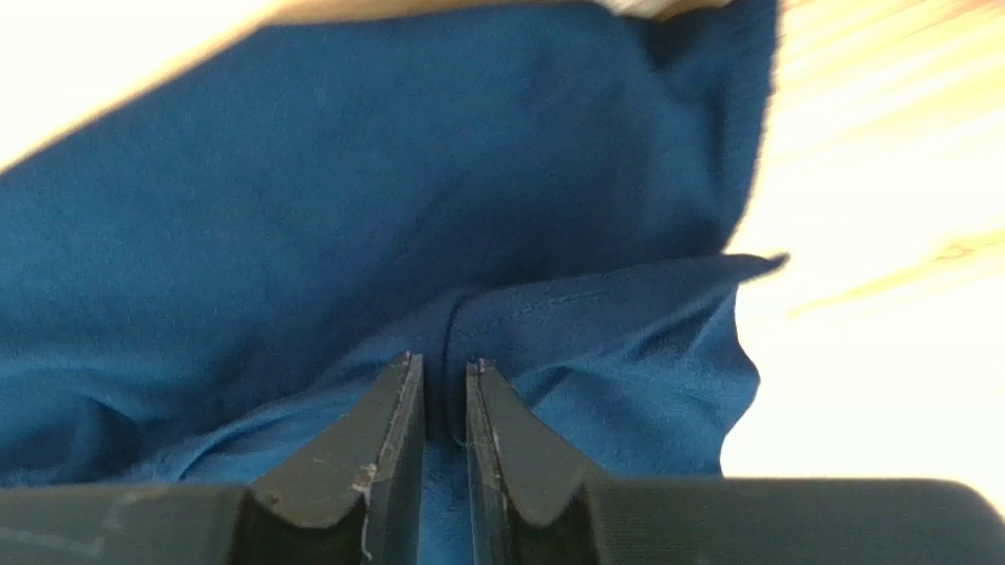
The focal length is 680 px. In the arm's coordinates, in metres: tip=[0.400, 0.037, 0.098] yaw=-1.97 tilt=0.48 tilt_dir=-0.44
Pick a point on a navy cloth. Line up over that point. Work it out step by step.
Navy cloth: at (442, 186)
Going straight down, the gripper lands at: (441, 252)
Error right in the image ~ 0.001 m
Error up in the image ~ 0.022 m
Image right, in the arm's axes = (cos(yaw), sin(yaw)) = (cos(-1.97), sin(-1.97)) = (-0.389, -0.921)
Image up, in the arm's axes = (-sin(yaw), cos(yaw)) = (0.921, -0.389)
Move = error right * image right + error up * image up = 0.001 * (-0.389, -0.921) + 0.022 * (0.921, -0.389) = (0.020, -0.009) m
Goal = tip + move = (0.400, 0.037) + (0.020, -0.009) = (0.420, 0.028) m
Length of the move = sqrt(0.020**2 + (-0.009)**2) = 0.022 m
Already lined up (within 0.02 m)? 0.022 >= 0.02, so no
